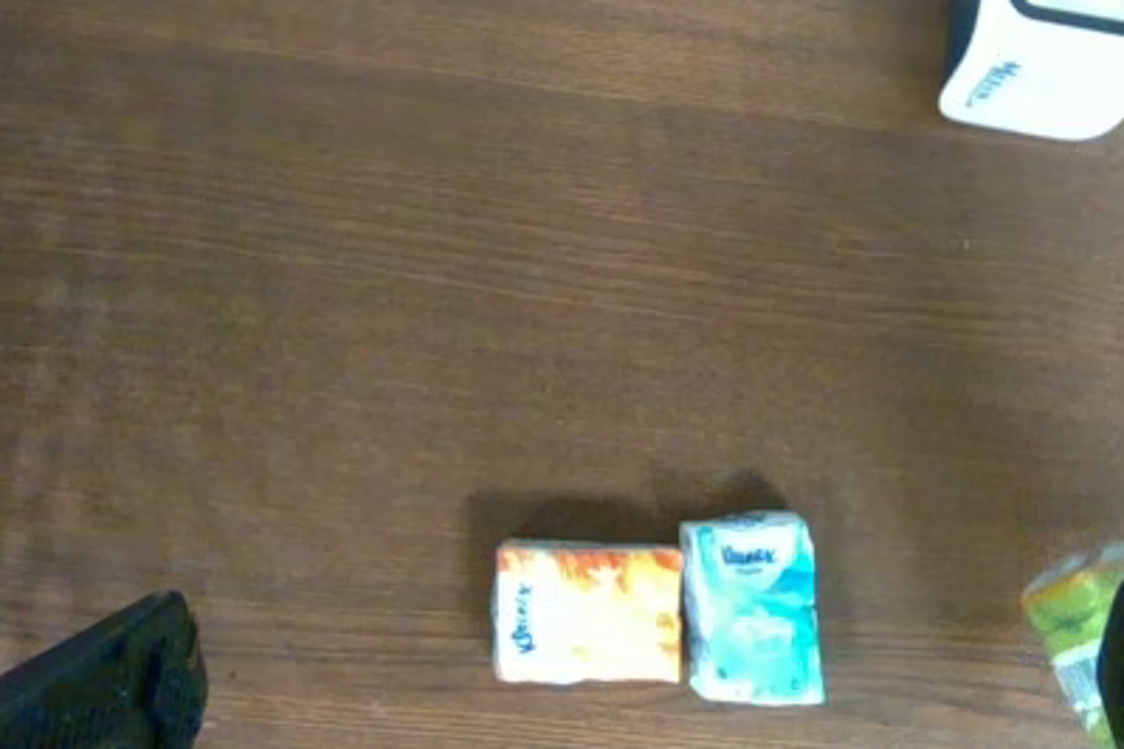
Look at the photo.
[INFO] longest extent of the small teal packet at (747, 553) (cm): 7.2
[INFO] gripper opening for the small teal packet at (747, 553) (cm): 5.1
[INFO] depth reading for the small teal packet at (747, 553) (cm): 37.1
